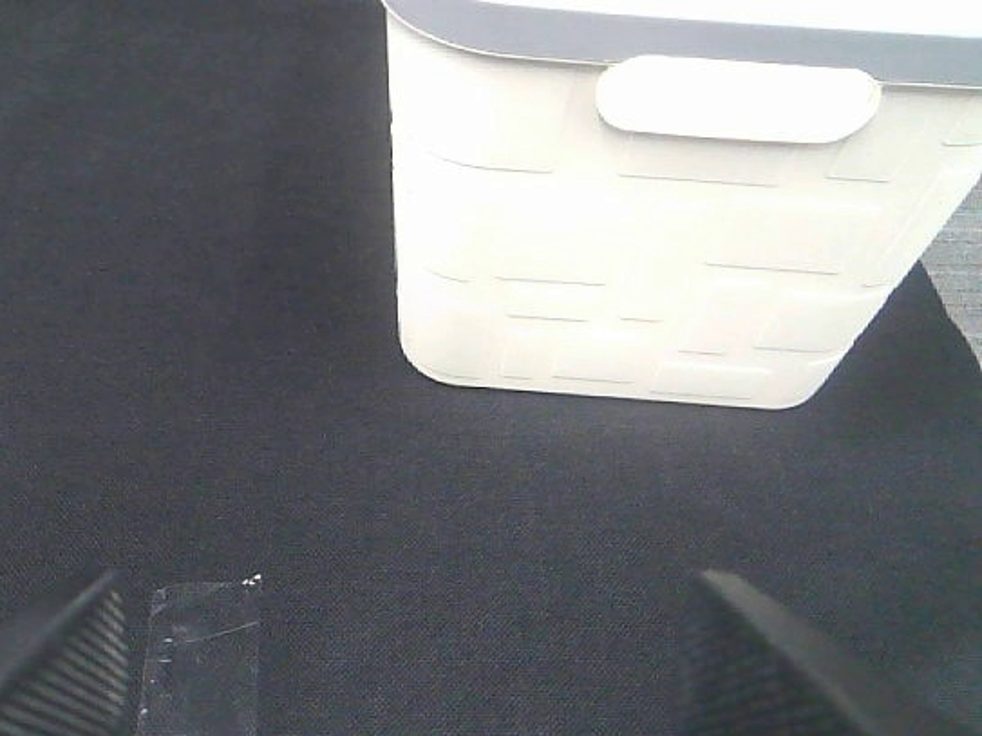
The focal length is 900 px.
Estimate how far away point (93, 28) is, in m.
0.633
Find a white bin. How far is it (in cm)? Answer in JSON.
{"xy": [648, 201], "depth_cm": 34.2}
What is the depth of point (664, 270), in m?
0.372
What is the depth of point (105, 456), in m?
0.411
